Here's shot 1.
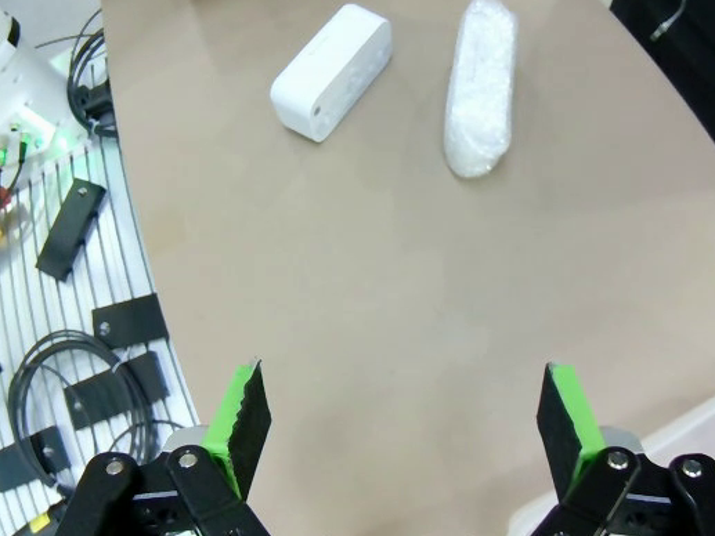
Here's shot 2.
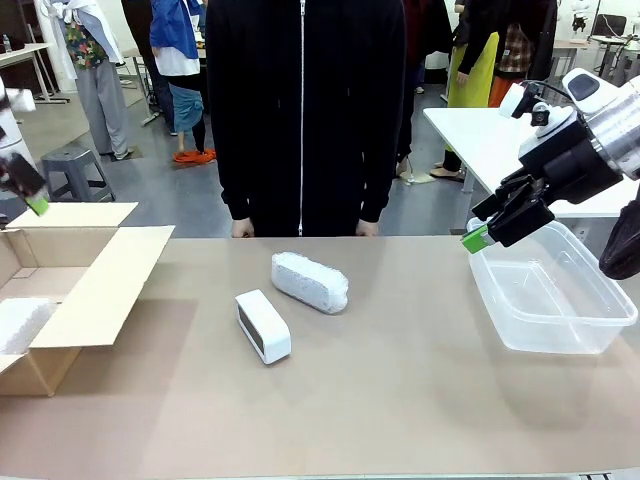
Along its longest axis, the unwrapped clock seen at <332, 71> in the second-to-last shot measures 5.5 inches.
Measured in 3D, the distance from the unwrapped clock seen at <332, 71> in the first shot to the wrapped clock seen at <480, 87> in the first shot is 5.3 inches.
